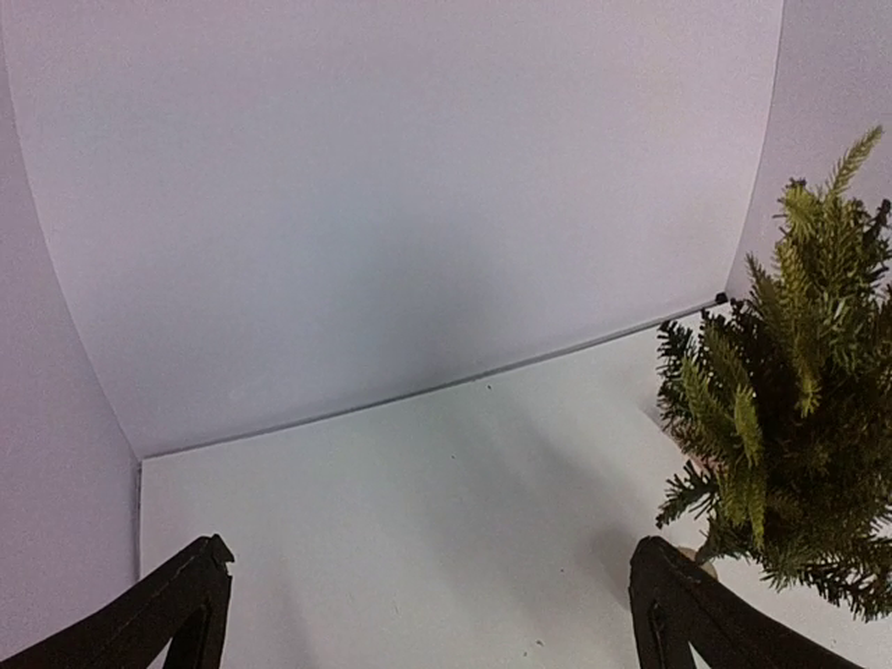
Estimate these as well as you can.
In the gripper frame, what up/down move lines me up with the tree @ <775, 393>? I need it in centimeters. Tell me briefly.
Go 3.0cm down.
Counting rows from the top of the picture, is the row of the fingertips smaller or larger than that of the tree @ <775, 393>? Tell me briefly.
The row number is larger for the fingertips.
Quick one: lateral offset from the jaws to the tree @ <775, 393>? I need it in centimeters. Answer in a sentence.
To be in line with the tree @ <775, 393>, the fingertips should slide 17.8cm right.
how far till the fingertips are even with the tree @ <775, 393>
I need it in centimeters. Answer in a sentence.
The tree @ <775, 393> lies ahead of the gripper tips, along the gripper axis, by 10.6cm.
